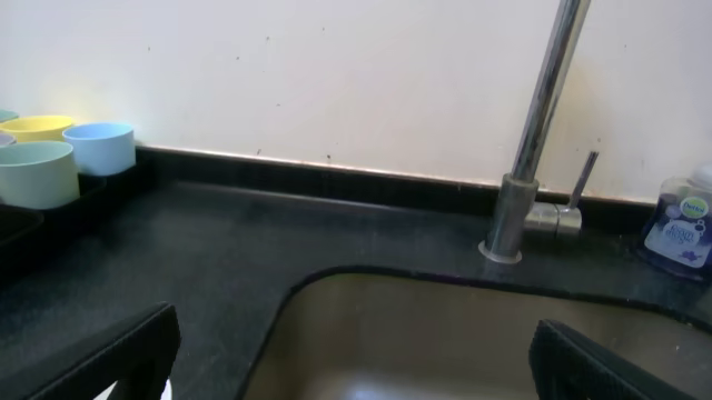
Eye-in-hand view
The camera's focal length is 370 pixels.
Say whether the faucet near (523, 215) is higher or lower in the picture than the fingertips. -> higher
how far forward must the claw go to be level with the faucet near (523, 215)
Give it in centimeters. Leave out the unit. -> 26.4
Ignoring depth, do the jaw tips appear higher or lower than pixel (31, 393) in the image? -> higher
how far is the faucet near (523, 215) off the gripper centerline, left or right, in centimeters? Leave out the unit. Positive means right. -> 17.2
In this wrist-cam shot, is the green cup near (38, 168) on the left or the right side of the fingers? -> left
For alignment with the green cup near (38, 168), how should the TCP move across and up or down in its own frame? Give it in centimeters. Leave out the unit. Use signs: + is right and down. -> -32.4, 6.5
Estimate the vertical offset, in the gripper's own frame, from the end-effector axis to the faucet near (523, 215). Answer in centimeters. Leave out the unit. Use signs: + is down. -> 11.5
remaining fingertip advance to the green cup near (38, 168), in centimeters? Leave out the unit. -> 26.2
